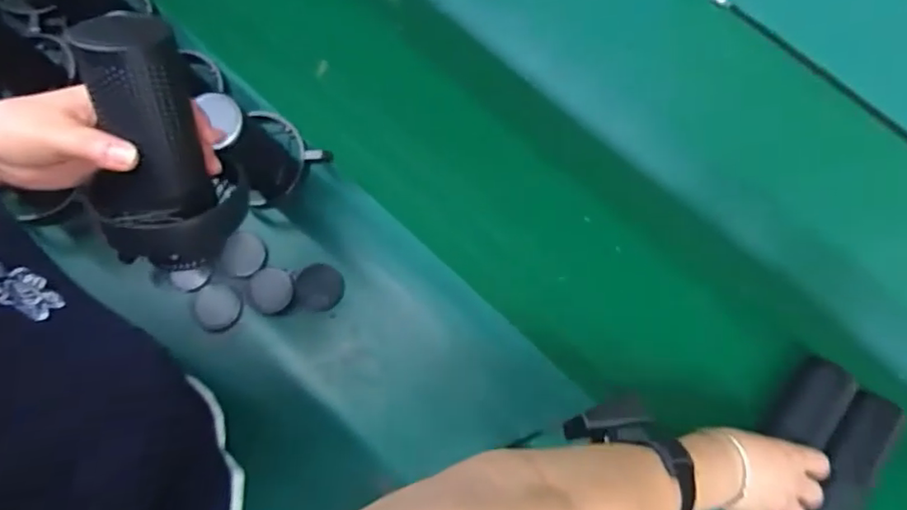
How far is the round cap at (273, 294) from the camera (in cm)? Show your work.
Endpoints: (271, 267), (271, 315)
True size ≈ 5.2 cm
Apparent size = 315 − 267 = 48 px
Focal length ≈ 580 px
Depth = focal length × true size / apparent size = 580 × 5.2 / 48 = 62.8 cm
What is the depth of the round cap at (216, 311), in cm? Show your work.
Endpoints: (191, 307), (242, 307)
True size ≈ 5.5 cm
Apparent size = 242 − 191 = 51 px
Depth = focal length × true size / apparent size = 580 × 5.5 / 51 = 62.5 cm
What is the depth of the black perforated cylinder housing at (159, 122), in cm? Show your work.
Endpoints: (83, 21), (202, 264)
True size ≈ 17.3 cm
Apparent size = √((202 − 83)² + (264 − 21)²) = 271 px
Depth = focal length × true size / apparent size = 580 × 17.3 / 271 = 37.0 cm
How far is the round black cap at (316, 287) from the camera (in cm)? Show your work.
Endpoints: (294, 287), (344, 287)
True size ≈ 5.5 cm
Apparent size = 344 − 294 = 50 px
Depth = focal length × true size / apparent size = 580 × 5.5 / 50 = 63.8 cm
